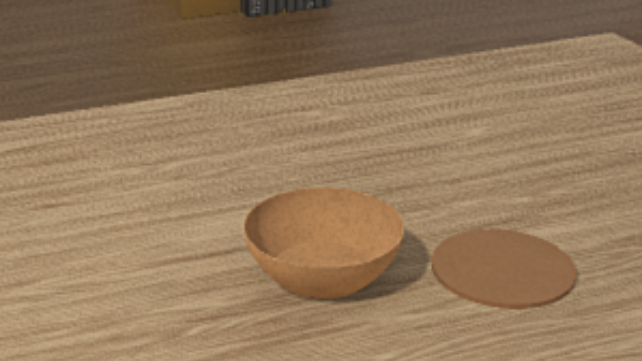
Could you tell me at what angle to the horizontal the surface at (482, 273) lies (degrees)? 0
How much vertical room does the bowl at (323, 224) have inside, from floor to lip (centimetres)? 4
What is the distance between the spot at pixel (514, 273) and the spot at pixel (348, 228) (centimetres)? 12
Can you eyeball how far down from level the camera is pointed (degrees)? 27
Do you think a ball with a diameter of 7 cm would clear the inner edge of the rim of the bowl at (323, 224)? yes
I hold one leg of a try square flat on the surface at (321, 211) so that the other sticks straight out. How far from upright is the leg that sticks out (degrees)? 62
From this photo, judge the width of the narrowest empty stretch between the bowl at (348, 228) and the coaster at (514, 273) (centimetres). 3
